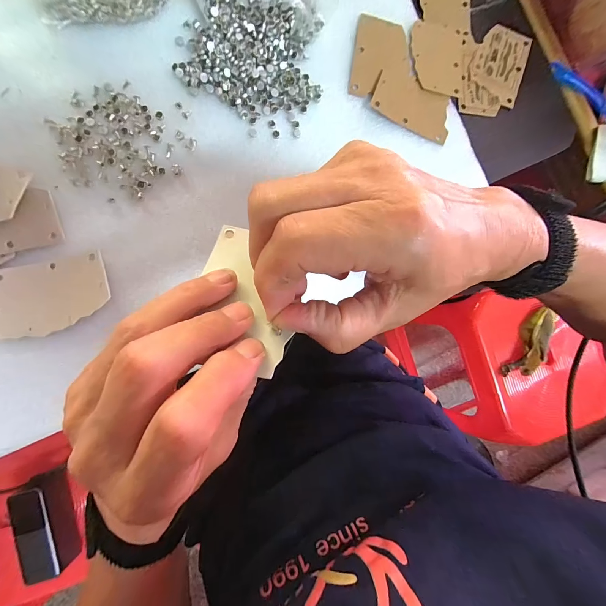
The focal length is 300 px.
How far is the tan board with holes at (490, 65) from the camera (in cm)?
30.6
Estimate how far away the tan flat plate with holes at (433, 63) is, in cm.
29.2
